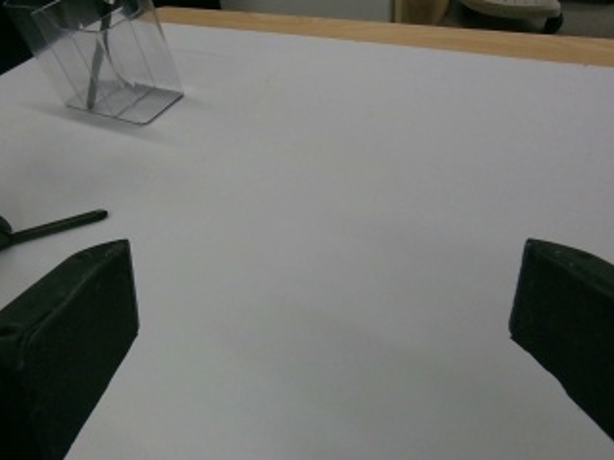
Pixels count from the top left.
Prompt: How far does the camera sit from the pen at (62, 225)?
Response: 286 millimeters

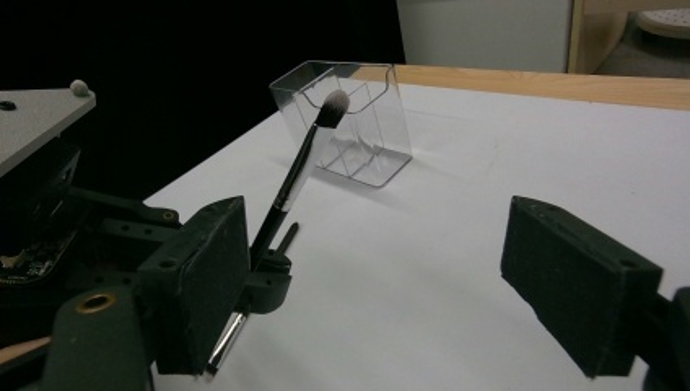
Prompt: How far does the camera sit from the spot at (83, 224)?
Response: 158 millimeters

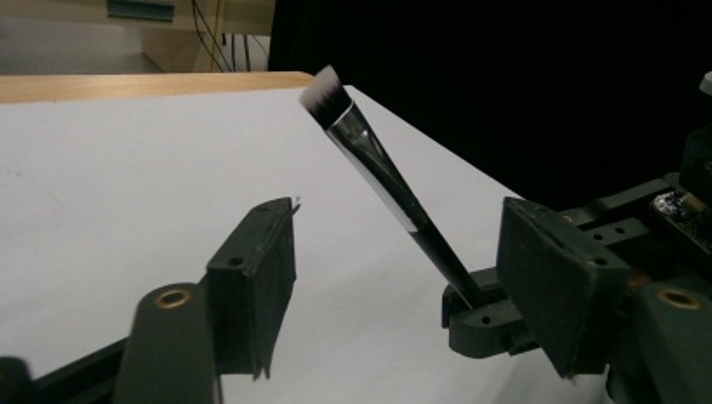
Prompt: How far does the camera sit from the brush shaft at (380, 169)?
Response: 86 millimeters

